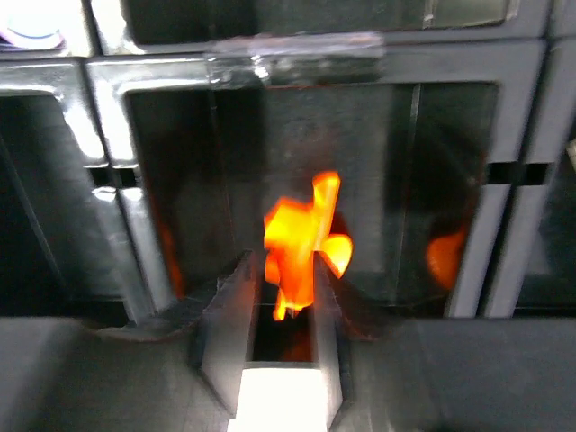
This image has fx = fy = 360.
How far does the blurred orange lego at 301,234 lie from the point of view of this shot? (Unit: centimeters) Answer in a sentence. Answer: Along the camera's viewing axis, the blurred orange lego at 301,234 is 15.0 cm out.
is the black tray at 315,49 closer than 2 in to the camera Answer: no
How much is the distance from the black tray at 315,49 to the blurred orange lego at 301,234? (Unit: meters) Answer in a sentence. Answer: The distance of the black tray at 315,49 from the blurred orange lego at 301,234 is about 0.078 m.
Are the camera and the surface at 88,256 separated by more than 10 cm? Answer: yes
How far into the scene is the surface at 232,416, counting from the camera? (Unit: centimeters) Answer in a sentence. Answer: The surface at 232,416 lies at roughly 11.0 cm from the camera.
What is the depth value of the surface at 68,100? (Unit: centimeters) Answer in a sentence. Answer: The distance between the lens and the surface at 68,100 is 10.0 cm.
